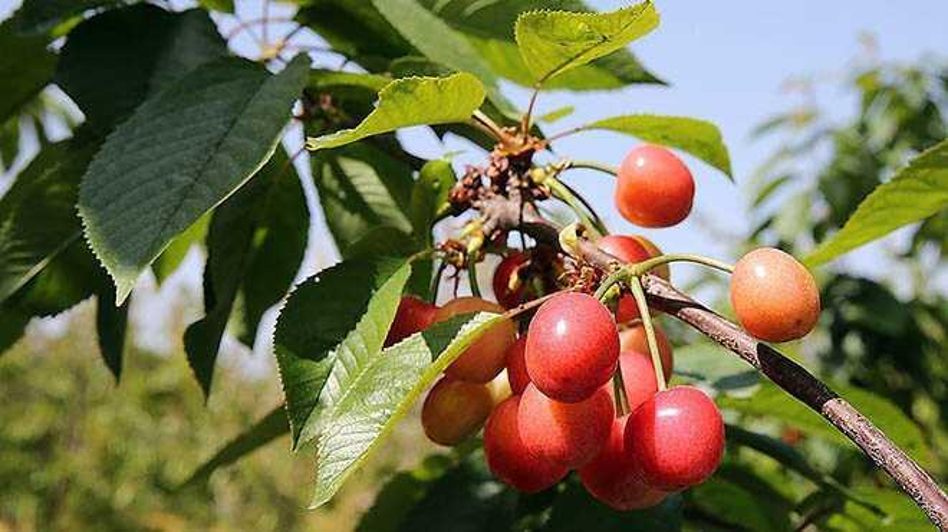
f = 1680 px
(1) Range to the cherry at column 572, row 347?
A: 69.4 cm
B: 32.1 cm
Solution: B
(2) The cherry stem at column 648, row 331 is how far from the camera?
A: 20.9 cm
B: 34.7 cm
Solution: B
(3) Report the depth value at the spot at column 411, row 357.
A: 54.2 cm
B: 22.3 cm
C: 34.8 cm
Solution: C
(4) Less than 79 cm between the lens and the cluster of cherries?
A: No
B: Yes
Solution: B
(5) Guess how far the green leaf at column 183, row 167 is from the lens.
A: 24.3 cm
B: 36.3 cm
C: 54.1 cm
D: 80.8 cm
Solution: B
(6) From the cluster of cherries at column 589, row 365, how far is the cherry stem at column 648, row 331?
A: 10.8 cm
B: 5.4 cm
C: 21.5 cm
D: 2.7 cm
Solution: D
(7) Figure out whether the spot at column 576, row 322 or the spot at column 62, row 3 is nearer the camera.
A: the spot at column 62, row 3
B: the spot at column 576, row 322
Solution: B
